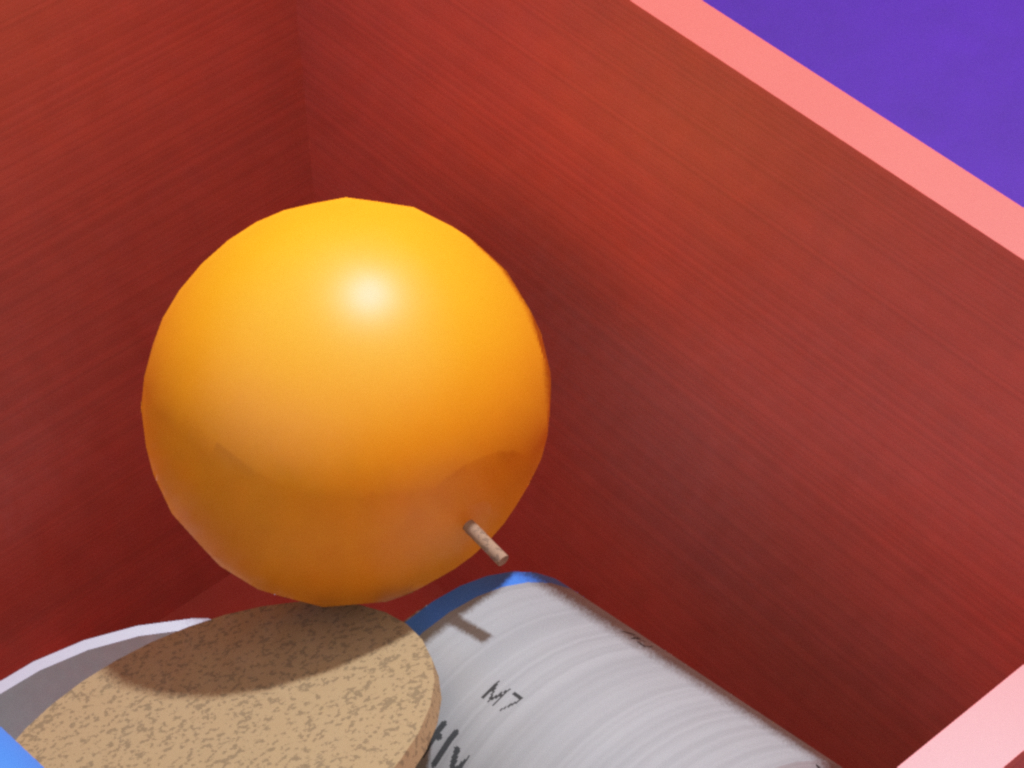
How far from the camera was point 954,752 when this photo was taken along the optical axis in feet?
1.09

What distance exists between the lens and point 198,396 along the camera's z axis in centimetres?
45.5

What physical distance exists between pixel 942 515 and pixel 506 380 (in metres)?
0.08

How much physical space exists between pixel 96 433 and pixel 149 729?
0.383ft

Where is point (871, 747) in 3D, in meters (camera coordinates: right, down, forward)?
(0.072, 0.072, 0.507)

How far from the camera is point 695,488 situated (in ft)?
1.67

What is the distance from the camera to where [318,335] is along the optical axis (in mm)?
449

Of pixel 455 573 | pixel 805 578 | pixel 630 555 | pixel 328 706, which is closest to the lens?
pixel 328 706

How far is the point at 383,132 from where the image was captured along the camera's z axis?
53.6 centimetres

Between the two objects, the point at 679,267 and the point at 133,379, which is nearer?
the point at 679,267

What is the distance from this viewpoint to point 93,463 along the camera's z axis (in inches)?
22.63

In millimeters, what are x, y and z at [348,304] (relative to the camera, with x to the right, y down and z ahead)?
(-29, -14, 451)

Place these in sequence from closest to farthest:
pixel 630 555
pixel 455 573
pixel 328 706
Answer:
pixel 328 706 < pixel 630 555 < pixel 455 573

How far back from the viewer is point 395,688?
1.493ft

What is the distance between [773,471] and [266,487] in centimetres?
9.9

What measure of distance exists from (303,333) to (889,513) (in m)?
0.11

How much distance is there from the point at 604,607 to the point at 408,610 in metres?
0.07

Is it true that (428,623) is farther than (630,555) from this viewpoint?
No

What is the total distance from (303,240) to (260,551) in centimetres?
5.7

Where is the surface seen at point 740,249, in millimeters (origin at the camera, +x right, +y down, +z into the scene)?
(41, -24, 455)

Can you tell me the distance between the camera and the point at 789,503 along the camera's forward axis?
485mm

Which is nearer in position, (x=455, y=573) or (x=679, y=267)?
(x=679, y=267)

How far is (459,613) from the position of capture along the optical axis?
47.9 cm
